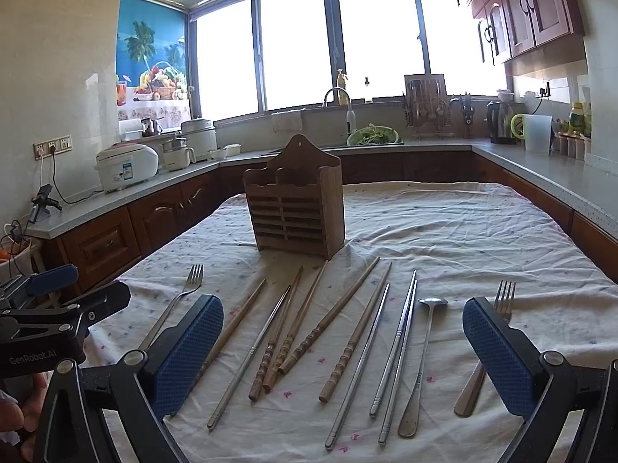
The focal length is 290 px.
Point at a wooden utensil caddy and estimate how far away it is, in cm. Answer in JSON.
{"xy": [294, 197], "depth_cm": 42.0}
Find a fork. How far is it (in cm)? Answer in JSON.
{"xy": [505, 294], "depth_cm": 28.3}
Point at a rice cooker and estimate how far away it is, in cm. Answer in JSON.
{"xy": [124, 165], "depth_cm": 110.4}
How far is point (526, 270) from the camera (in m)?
0.323
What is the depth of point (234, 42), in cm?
207.2
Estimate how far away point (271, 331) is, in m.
0.282
